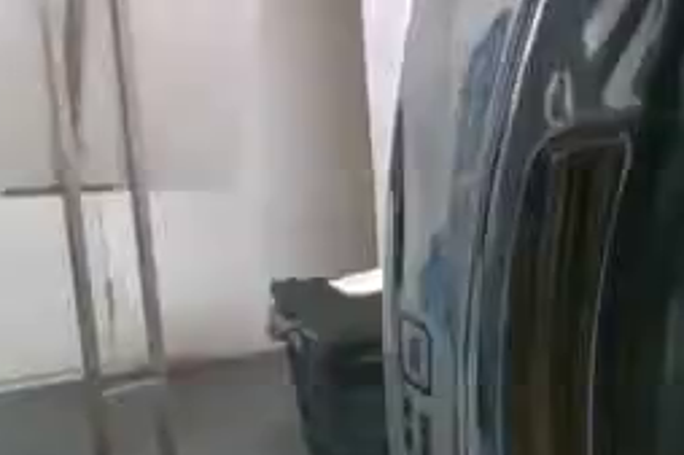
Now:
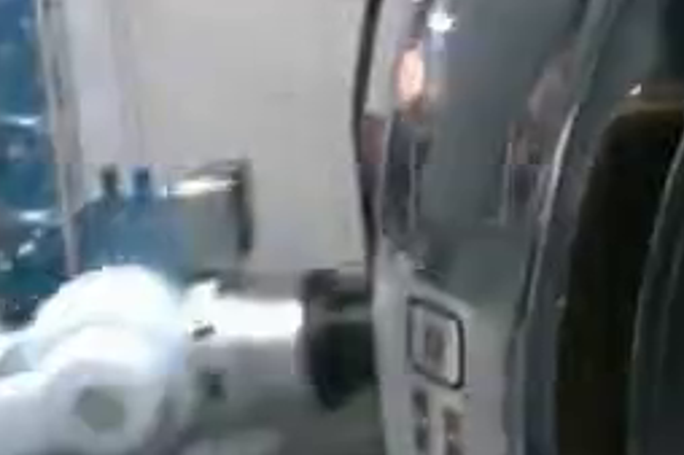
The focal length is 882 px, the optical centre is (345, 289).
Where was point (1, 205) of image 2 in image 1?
out of view
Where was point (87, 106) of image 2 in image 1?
out of view
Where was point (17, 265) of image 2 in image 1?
out of view
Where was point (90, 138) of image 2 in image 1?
out of view
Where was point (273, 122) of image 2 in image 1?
out of view
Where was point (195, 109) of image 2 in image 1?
out of view
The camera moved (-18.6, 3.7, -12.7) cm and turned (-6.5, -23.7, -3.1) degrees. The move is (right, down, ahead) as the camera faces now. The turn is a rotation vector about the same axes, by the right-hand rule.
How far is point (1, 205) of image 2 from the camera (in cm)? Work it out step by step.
Same point in image 1: out of view, so can't triangulate
Estimated depth: about 287.3 cm
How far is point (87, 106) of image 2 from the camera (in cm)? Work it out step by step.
Same point in image 1: out of view, so can't triangulate
Estimated depth: about 323.4 cm
